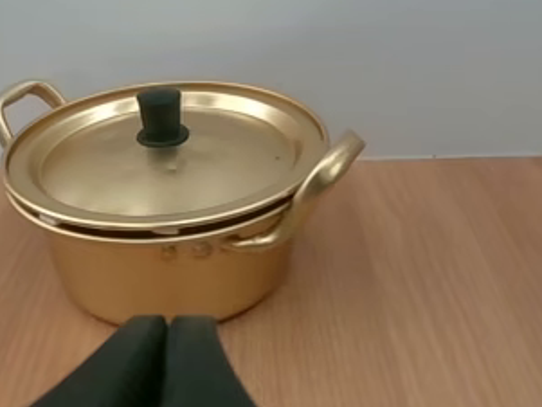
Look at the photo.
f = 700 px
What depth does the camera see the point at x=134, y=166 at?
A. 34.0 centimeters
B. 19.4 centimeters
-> A
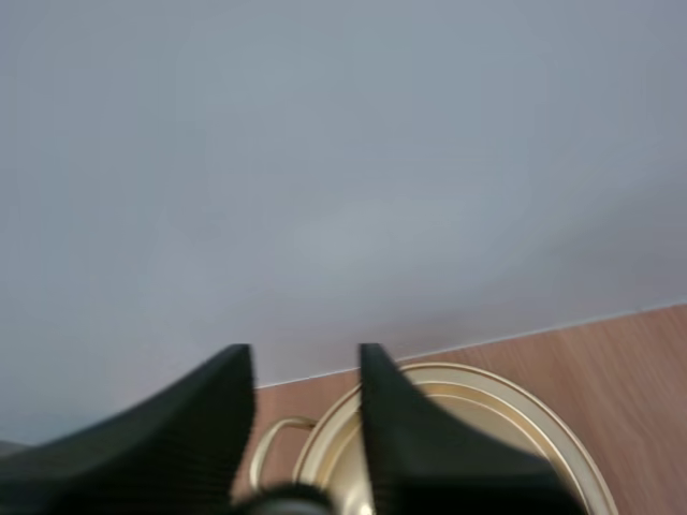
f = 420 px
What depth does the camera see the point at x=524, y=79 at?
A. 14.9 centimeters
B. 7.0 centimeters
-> A
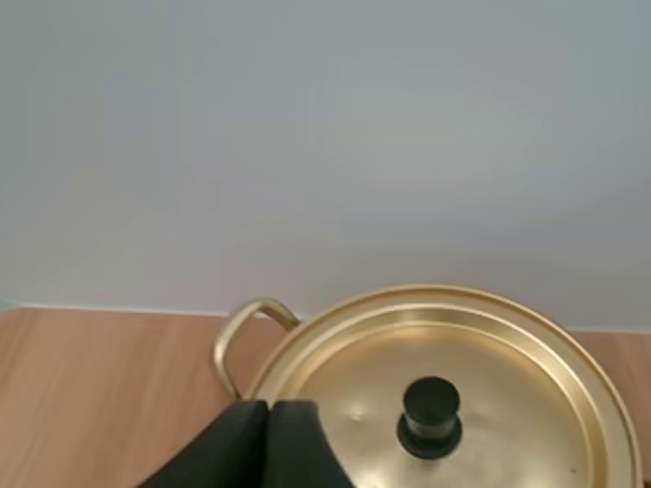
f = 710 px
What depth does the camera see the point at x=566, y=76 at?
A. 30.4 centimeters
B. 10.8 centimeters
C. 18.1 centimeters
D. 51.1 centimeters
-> A
